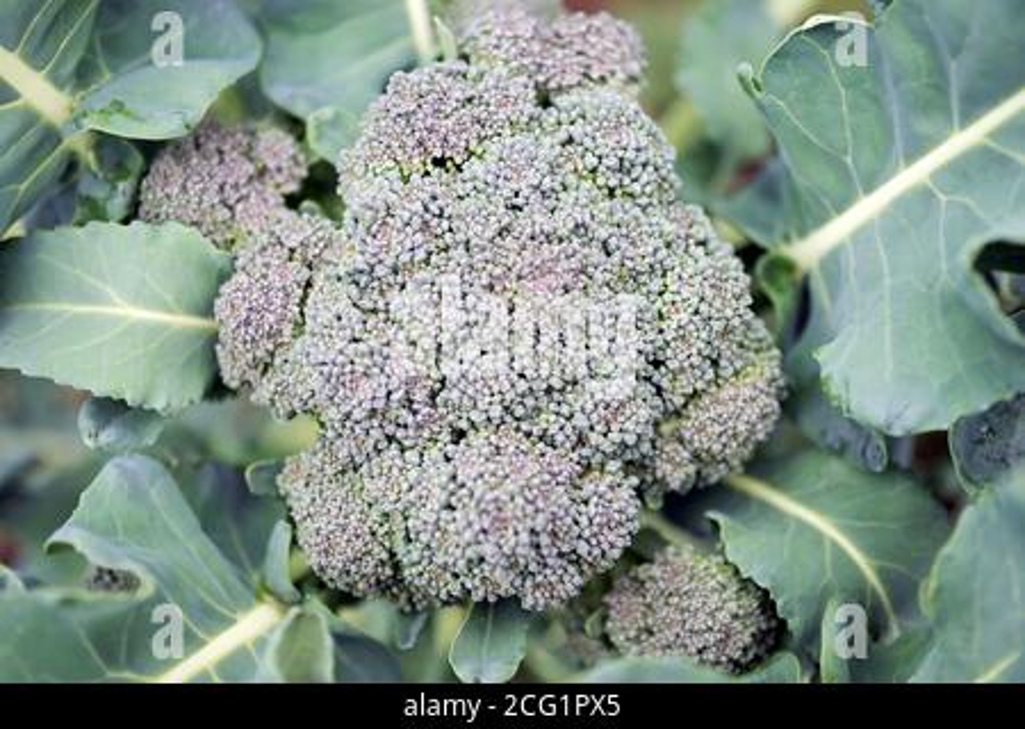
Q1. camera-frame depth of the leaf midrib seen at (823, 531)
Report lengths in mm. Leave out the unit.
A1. 587

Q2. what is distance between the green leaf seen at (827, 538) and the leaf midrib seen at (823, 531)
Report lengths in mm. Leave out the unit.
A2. 3

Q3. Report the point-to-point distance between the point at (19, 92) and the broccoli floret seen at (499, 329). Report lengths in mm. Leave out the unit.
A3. 166

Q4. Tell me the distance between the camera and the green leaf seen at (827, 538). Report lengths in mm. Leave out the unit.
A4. 585

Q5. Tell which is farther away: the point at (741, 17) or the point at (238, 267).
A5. point at (741, 17)

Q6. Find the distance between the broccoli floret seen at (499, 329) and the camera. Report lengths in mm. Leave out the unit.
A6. 547

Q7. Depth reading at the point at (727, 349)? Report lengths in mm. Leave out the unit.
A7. 576

